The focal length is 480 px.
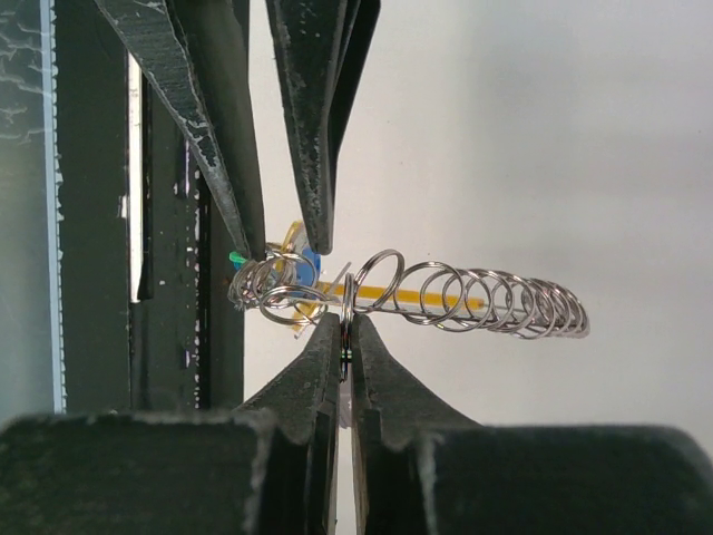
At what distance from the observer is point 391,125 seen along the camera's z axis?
0.421 meters

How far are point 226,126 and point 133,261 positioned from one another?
34.3 cm

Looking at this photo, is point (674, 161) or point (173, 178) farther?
point (674, 161)

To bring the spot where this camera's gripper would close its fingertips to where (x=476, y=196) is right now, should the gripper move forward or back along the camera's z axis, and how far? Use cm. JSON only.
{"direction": "forward", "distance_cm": 28.4}

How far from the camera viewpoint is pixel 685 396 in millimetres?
470

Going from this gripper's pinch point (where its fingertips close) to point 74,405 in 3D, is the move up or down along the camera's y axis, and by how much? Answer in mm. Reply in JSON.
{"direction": "down", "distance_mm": 107}

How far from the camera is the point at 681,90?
0.435 m

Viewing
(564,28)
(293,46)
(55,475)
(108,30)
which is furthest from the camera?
(564,28)

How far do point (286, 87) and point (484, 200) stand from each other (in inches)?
14.09

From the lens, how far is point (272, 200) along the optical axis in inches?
16.69

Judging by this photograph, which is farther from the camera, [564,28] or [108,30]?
[564,28]

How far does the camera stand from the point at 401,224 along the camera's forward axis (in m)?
0.431

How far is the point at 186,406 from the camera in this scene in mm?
434

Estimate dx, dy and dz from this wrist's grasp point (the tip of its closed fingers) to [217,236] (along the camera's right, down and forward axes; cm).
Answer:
(-12.1, -4.5, 28.0)

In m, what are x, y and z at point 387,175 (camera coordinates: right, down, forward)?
(0.027, -0.081, 0.425)

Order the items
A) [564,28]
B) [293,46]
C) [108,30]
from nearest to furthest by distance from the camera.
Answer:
[293,46]
[108,30]
[564,28]

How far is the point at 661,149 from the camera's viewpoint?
1.443 ft

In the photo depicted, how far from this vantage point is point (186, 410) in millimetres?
434

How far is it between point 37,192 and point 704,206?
0.602m

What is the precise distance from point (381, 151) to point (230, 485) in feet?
1.345

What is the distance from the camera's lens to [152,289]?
16.59 inches

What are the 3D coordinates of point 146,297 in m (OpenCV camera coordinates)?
(-0.186, 0.026, 0.421)

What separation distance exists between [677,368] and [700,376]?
0.025 meters

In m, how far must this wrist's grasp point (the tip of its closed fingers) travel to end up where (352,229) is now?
0.284

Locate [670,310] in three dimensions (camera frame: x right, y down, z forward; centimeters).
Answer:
(30.1, 4.1, 45.9)

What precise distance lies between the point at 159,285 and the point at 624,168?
434 millimetres

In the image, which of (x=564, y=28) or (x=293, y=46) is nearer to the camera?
(x=293, y=46)
